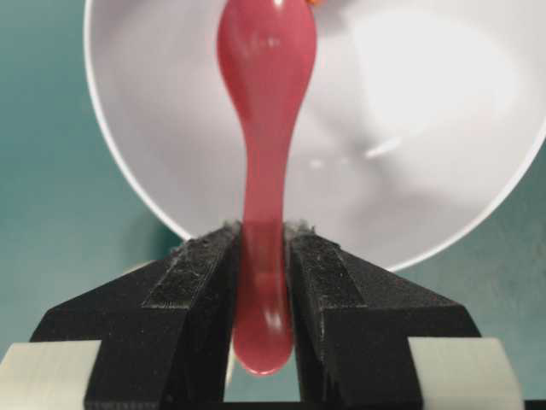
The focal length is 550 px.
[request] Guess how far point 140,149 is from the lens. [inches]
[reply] The camera is 8.2 inches from point 140,149.
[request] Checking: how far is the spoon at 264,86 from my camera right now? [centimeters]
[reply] About 17.1 centimeters.
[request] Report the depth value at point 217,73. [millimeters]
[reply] 235 millimeters, roughly.
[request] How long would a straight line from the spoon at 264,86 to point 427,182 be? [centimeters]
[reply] ~7.6 centimeters
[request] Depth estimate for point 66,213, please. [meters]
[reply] Its depth is about 0.290 meters.
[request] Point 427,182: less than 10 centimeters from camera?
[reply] no
